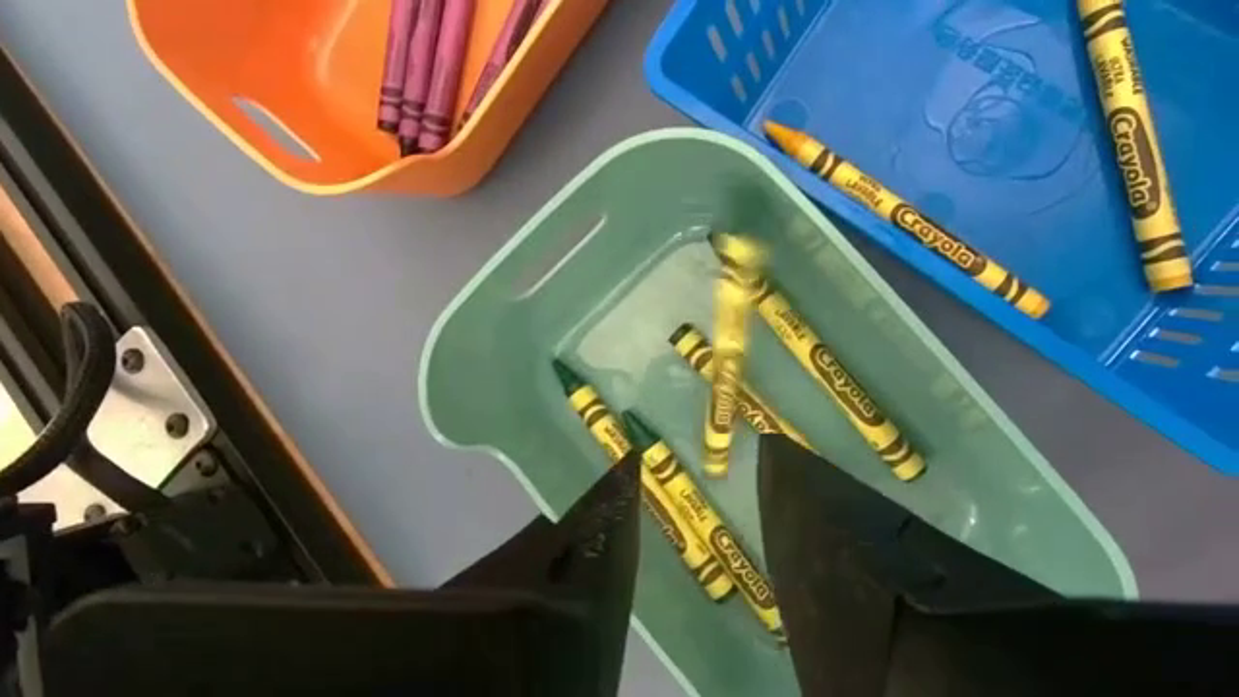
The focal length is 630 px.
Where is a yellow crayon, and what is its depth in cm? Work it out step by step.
Position in the image: (802, 146)
Edge pixels: (765, 123), (1047, 311)
Size in pixels = sqrt((1047 - 765)**2 + (311 - 123)**2) = 339 px
True size ~ 9.2 cm
Distance = focal length * true size / size in pixels = 630 * 9.2 / 339 = 17.1 cm
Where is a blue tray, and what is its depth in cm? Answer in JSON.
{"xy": [939, 88], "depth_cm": 17.5}
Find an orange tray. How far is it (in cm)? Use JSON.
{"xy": [273, 60], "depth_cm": 20.6}
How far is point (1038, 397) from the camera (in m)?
0.176
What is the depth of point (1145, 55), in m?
0.163
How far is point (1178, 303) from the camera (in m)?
0.160
